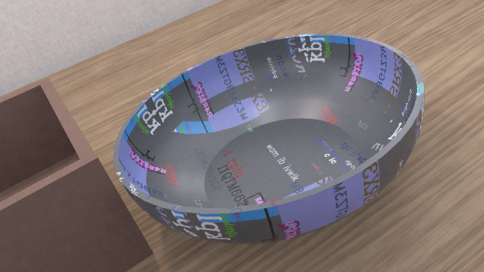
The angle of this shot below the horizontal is 33 deg.
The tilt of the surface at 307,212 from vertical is 7 deg.
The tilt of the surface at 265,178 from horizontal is 0 deg.
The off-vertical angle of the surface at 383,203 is 90 deg.
